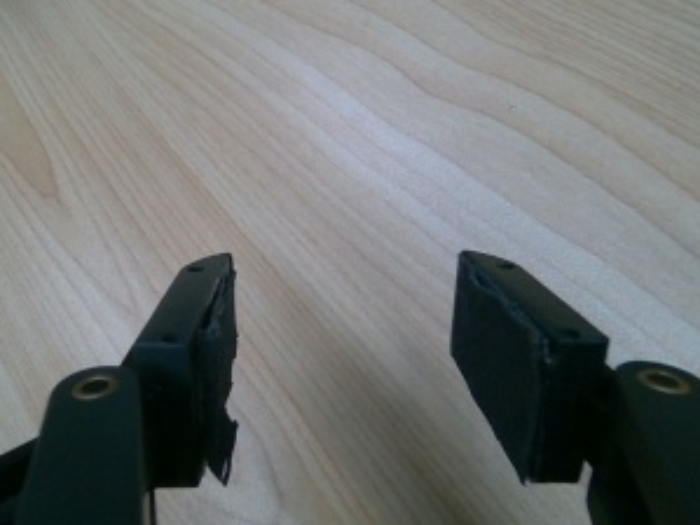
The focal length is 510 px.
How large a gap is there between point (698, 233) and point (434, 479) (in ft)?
0.289

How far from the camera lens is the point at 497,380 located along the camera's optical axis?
0.085m

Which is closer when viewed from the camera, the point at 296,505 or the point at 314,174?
the point at 296,505

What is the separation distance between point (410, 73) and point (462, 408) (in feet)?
0.328

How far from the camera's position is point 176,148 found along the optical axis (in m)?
0.157

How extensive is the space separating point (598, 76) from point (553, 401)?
0.382 feet

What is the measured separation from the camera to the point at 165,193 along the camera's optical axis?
15.1cm

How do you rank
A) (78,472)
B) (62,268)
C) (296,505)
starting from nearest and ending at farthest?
(78,472)
(296,505)
(62,268)

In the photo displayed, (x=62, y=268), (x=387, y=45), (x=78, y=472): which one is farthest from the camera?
(x=387, y=45)

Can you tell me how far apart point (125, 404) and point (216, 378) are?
0.061 ft

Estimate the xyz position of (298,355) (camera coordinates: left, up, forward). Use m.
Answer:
(0.013, -0.023, 0.129)

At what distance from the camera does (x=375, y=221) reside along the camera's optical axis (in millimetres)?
141

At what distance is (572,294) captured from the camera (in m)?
0.129

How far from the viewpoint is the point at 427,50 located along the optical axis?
6.38 inches

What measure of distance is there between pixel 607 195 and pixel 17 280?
6.62 inches

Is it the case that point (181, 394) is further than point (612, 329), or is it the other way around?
point (612, 329)

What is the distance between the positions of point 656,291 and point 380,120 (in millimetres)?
85

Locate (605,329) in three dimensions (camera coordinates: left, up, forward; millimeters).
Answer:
(-60, -16, 126)

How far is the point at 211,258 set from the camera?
0.098 meters

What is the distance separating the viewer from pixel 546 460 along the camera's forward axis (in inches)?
2.99

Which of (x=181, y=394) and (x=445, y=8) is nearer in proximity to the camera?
(x=181, y=394)

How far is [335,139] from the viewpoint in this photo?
0.501 ft

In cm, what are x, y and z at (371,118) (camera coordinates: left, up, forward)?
(-0.6, 4.3, 15.4)
